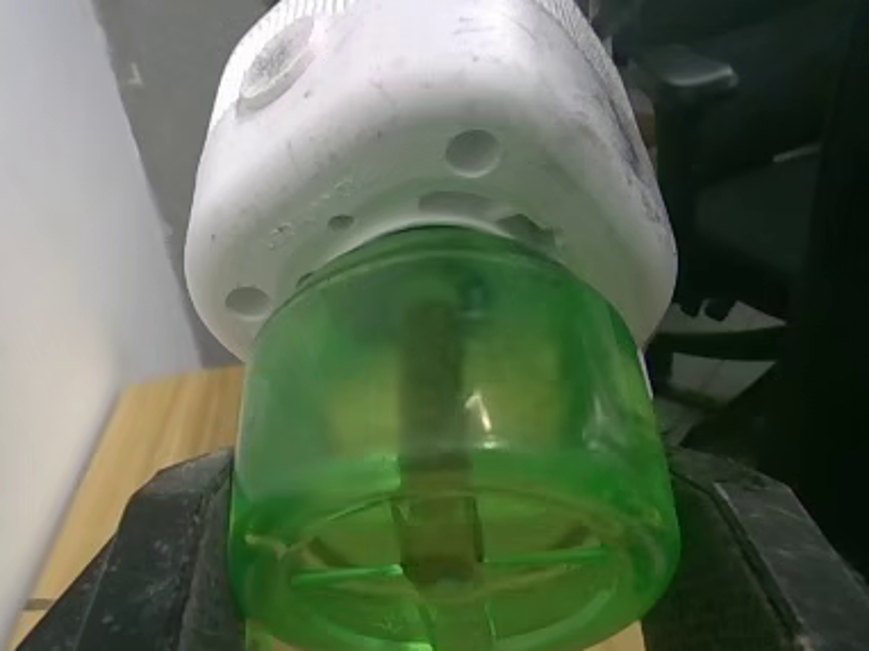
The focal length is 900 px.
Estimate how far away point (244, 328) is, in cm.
9.6
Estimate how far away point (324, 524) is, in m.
0.07
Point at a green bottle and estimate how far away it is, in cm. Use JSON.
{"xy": [451, 495], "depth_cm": 7.1}
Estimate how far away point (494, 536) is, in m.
0.07
